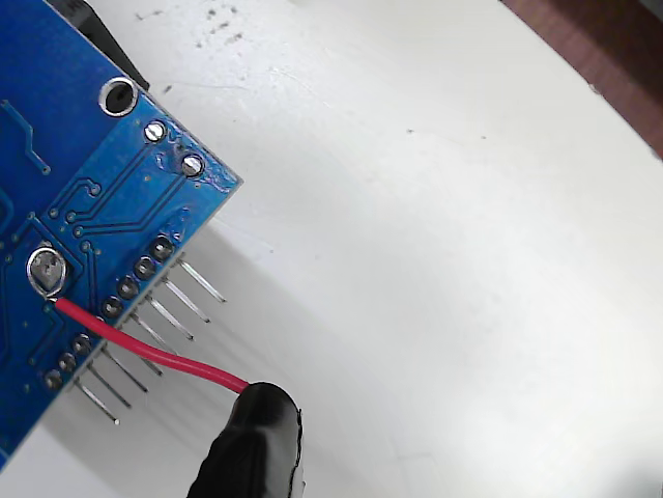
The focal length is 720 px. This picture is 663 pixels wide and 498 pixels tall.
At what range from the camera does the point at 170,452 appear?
0.155m

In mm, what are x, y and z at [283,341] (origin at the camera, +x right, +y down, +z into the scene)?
(-15, 20, 159)

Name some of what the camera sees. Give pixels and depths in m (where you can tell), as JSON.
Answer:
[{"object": "red wire", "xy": [146, 348]}, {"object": "ring terminal", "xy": [47, 272]}, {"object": "white table", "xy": [445, 260], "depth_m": 0.163}]

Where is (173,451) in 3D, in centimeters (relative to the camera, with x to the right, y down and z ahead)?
(-4.1, 4.7, 15.5)

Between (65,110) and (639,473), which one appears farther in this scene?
(639,473)

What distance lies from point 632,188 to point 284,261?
0.291 ft

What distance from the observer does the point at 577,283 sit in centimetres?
16.6

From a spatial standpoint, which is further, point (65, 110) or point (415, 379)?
point (415, 379)

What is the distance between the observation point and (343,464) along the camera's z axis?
0.522 ft

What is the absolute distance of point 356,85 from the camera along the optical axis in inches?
6.36

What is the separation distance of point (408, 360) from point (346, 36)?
0.077 m

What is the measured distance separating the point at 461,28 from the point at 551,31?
21.2cm

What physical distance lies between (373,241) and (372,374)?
30 mm

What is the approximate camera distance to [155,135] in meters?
0.105

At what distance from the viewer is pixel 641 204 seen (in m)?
0.168

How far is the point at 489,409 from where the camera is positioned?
0.534 feet

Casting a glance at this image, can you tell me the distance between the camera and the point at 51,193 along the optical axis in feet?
0.334

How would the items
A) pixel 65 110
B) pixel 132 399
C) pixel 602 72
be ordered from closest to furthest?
pixel 65 110, pixel 132 399, pixel 602 72
